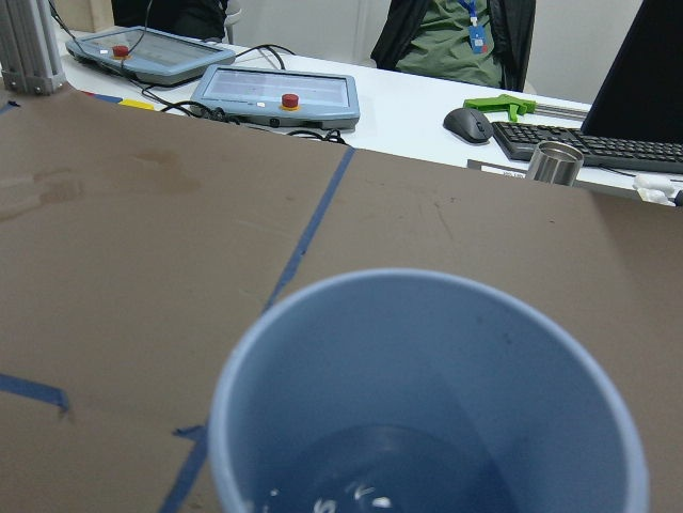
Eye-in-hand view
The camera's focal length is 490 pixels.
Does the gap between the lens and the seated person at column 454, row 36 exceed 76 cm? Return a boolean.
true
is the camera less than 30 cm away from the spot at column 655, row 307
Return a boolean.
false
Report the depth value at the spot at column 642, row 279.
43.1 cm
